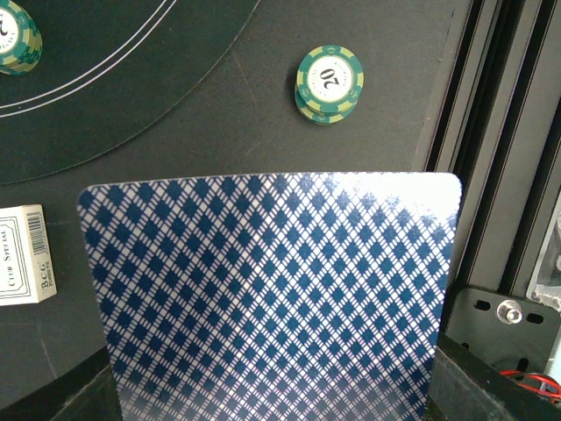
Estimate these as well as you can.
Tell me how far it is between the blue diamond-backed card at (272, 299) and the card box at (22, 254). Use a full sentence.
=> The segment joining the blue diamond-backed card at (272, 299) and the card box at (22, 254) has a length of 22.7 cm.
Estimate depth: the point at (181, 375). Use a full sentence.
=> The point at (181, 375) has a depth from the camera of 7.3 cm.
What's the z-distance of the card box at (22, 254) from the camera? Use a full sentence.
=> The camera sees the card box at (22, 254) at a depth of 22.2 cm.
What is the direct line distance between the point at (401, 79) and the green striped chip at (329, 83)? Use a full sentence.
=> Measured point to point, the point at (401, 79) and the green striped chip at (329, 83) are 5.1 cm apart.
dist the point at (159, 68) to the point at (181, 375)? Use a full sentence.
=> The straight-line distance between the point at (159, 68) and the point at (181, 375) is 20.7 cm.
The point at (406, 316) and the point at (353, 392): distance? Use a full sentence.
=> The distance of the point at (406, 316) from the point at (353, 392) is about 2.1 cm.
